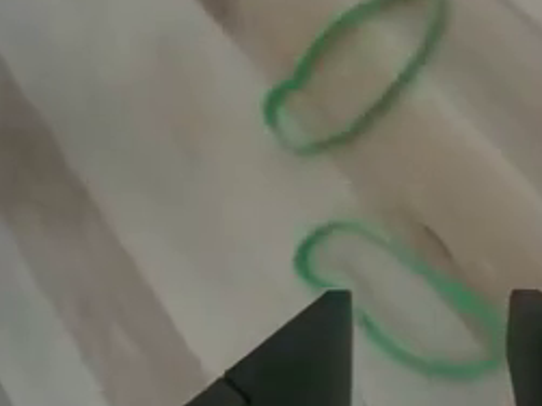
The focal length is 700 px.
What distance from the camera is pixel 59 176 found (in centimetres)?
30.7

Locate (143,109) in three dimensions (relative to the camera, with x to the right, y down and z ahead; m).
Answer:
(-0.049, -0.037, 0.284)

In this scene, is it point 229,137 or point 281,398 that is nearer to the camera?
point 281,398

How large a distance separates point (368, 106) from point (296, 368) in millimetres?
165

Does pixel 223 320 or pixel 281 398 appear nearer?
pixel 281 398

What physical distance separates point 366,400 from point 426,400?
21mm

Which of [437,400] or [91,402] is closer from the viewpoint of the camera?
[437,400]

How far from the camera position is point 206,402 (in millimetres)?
70

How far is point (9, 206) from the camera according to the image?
322 millimetres

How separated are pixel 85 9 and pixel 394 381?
19.7 cm

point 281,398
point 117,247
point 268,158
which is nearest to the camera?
point 281,398

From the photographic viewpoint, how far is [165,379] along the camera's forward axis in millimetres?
272

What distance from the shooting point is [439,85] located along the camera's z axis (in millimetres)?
218

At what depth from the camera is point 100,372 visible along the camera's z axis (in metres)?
0.290

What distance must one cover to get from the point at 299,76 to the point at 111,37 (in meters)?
0.091

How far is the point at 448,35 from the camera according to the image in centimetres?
21.8

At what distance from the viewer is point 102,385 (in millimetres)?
289

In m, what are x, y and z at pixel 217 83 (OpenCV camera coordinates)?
(-0.019, -0.045, 0.265)

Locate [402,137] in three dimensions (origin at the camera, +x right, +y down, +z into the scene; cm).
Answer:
(4.3, -2.1, 22.5)

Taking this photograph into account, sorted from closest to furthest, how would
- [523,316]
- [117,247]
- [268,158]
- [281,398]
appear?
[281,398], [523,316], [268,158], [117,247]

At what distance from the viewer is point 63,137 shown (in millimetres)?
306

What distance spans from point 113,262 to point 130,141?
4.8 centimetres

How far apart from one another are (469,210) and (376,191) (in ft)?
0.106
